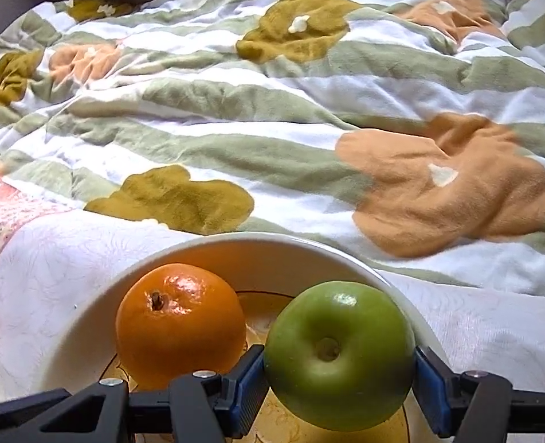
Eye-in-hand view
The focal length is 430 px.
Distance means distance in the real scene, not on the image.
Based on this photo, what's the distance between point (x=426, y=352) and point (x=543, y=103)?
About 551 mm, straight-line.
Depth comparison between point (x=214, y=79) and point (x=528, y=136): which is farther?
Point (x=214, y=79) is farther.
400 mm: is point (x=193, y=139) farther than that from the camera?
Yes
